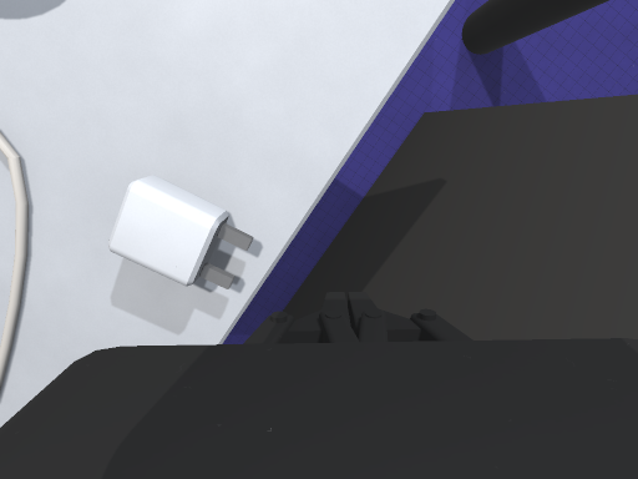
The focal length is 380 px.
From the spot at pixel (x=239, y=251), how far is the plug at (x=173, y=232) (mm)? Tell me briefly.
36 millimeters

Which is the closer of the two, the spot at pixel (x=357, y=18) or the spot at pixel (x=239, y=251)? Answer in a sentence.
Pretty sure it's the spot at pixel (x=357, y=18).

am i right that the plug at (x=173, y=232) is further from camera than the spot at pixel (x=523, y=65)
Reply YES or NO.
NO.

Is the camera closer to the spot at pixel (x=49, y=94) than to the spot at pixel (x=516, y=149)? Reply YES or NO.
YES.

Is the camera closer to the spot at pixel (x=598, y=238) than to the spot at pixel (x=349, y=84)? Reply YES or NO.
NO.

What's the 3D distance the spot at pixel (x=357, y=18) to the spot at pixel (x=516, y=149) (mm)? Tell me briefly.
278 millimeters or so.

